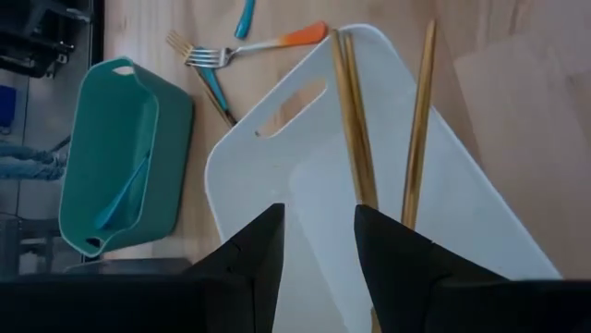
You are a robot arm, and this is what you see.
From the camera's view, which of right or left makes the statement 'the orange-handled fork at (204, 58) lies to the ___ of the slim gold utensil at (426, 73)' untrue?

right

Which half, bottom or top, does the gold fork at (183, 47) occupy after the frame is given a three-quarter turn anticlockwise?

top

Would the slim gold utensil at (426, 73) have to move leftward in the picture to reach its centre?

yes

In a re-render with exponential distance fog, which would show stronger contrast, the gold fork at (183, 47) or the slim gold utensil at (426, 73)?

the slim gold utensil

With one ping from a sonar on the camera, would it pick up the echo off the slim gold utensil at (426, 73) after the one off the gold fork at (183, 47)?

no

